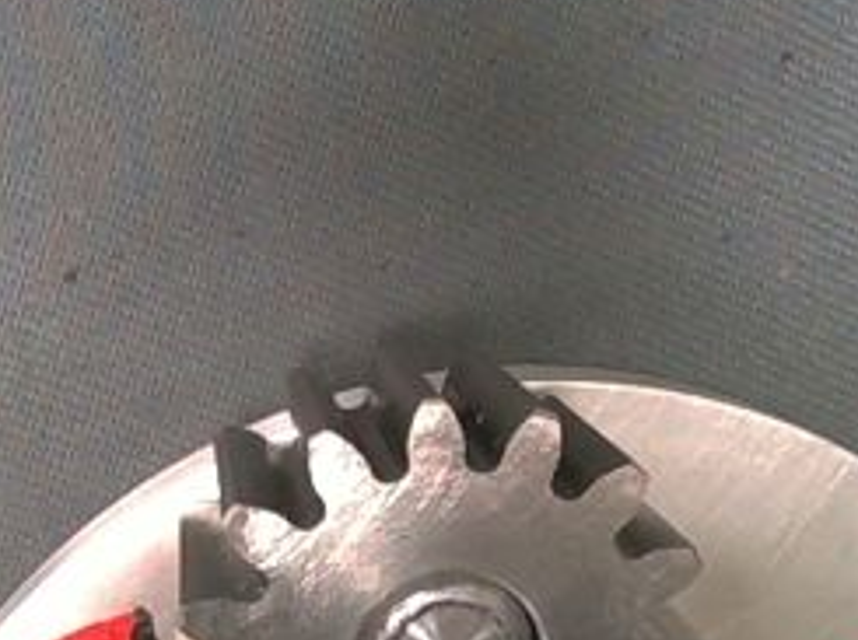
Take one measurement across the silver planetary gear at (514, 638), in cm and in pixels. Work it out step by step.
Physical size ≈ 3.6 cm
Edges: (187, 638), (695, 638)
Apparent size = 695 - 187 = 508 px
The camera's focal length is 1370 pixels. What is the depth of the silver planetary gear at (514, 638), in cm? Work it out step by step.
Distance from the camera = focal length × physical size / apparent size = 1370 × 3.6 / 508 = 9.7 cm
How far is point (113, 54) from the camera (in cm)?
12.5
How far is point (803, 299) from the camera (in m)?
0.14
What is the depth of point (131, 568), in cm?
12.2
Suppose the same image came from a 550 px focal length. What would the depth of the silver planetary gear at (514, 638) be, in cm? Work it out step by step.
Distance from the camera = focal length × physical size / apparent size = 550 × 3.6 / 508 = 3.9 cm
